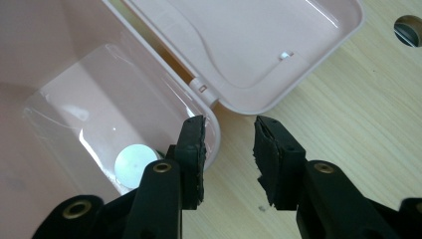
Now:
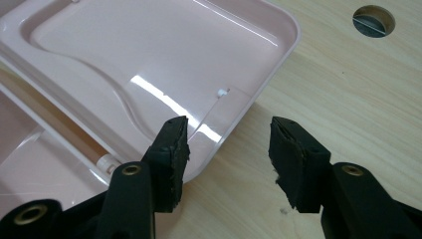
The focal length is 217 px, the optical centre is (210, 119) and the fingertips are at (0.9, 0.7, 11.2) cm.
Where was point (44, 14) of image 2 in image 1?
out of view
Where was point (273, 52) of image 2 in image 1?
[333, 33]
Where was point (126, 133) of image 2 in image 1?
[204, 69]
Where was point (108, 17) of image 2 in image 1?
out of view
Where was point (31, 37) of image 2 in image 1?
out of view
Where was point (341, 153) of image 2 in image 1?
[361, 143]
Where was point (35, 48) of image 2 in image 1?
out of view
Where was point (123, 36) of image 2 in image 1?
out of view
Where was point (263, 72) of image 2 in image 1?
[322, 48]
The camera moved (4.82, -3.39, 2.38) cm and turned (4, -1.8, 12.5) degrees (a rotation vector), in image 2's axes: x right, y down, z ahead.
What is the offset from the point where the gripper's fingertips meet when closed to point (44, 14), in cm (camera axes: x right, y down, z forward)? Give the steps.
Same point in image 1: out of view, so can't triangulate
Estimated depth ≈ 18.2 cm
Right of the camera ≈ -14.1 cm
Down from the camera ≈ -8.9 cm
From the fingertips = (right, down, depth) - fingertips = (-14.1, -8.9, 18.2) - (0.9, 0.7, 11.2) = (-15.0, -9.6, 7.0) cm
Would the fingertips close on that exact spot? no
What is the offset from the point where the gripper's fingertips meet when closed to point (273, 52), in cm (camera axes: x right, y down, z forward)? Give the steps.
Same point in image 1: (333, 33)
Lens distortion: small
With the camera's turn undone = (333, 33) rotated by (-4, 1.8, -12.5) degrees = (319, 24)
Disparity in x = 319 - 273 = 46 px
Pixels from centre = 319 - 210 = 109 px
Depth = (focal length · move right - pixels from centre · move ahead) / disparity = (217 · 4.82 - 109 · 2.38) / 46 = (1045.94 - 259.42) / 46 = 786.52 / 46 = 17.1 cm
Right of the camera = (x - centre x) · depth / focal length = (273 - 210) · 17.1 / 217 = 5.0 cm
Down from the camera = (y - centre y) · depth / focal length = (52 - 119) · 17.1 / 217 = -5.3 cm
From the fingertips = (right, down, depth) - fingertips = (5.0, -5.3, 17.1) - (0.9, 0.7, 11.2) = (4.1, -6.0, 5.9) cm
Would the fingertips close on that exact spot? no
